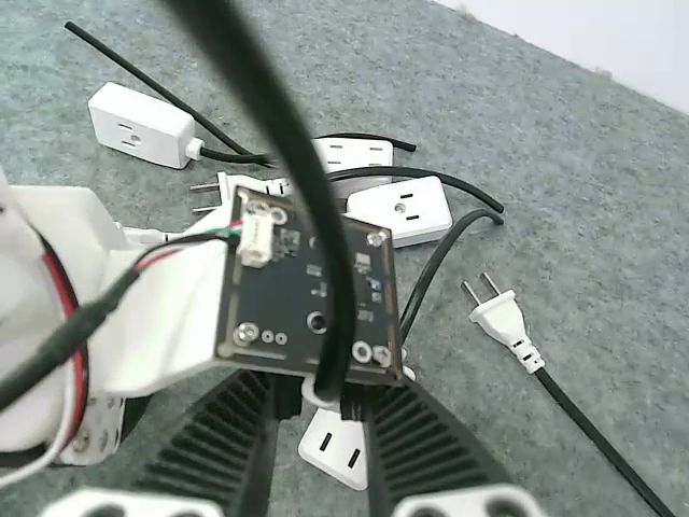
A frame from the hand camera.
Work out whether the spot at column 380, row 457 or the spot at column 536, row 237 is the more distant one.
The spot at column 536, row 237
What's the camera depth reading for the spot at column 510, row 491? Roughly is fine.
74 mm
Need depth of the spot at column 657, row 388 from the camera. Roughly is fine.
234 mm
Estimate, in the real 3D scene, the distance from the spot at column 494, row 285 to the spot at column 510, row 491. Roughly is fine.
181 mm
please estimate depth for the spot at column 671, row 33
Roughly is fine.
343 mm
Is the separation between the spot at column 494, row 285 and the camera under 140 mm? Return a boolean.
False
the depth at the spot at column 368, row 208? Roughly is fine.
242 mm
